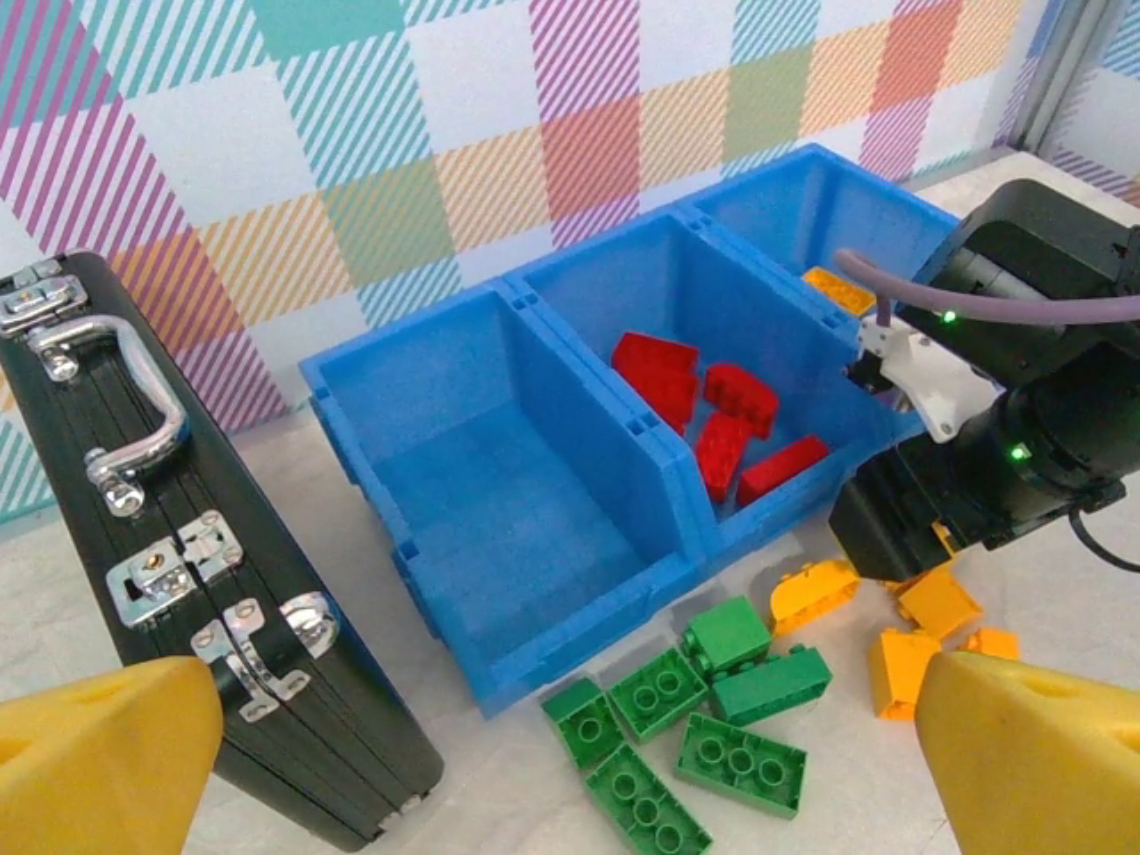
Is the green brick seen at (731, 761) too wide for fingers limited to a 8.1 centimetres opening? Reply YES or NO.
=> NO.
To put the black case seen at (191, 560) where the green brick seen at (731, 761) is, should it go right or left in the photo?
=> right
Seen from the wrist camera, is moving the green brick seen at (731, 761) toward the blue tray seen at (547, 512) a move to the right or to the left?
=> left
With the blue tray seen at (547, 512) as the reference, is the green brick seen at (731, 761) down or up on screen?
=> down
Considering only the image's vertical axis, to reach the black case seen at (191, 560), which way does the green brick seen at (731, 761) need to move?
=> up
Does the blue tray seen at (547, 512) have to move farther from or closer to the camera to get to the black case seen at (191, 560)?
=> closer
